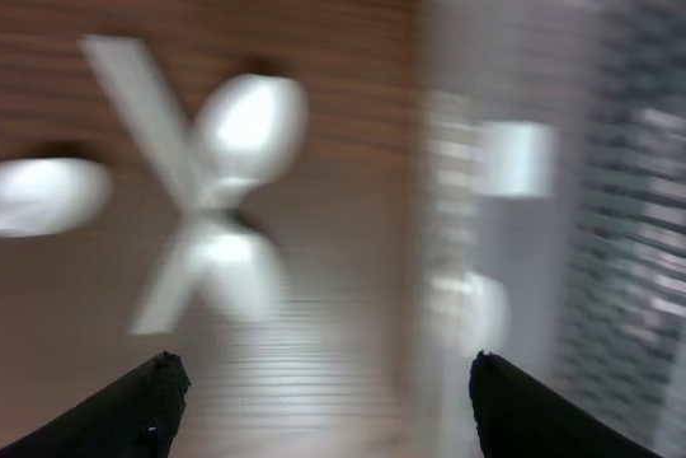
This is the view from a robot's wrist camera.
What is the depth gap between the gripper fingertips and the white spoon located at x=31, y=197, along the approach direction only?
About 12.9 cm.
